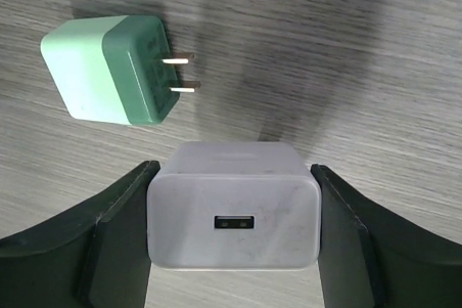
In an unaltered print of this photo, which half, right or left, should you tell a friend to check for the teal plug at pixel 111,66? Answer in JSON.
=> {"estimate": "left"}
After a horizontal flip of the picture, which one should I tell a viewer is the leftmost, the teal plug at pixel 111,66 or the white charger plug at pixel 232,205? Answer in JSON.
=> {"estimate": "the white charger plug"}
